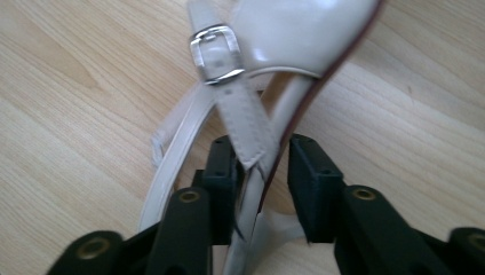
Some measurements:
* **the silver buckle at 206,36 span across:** 1.5 cm
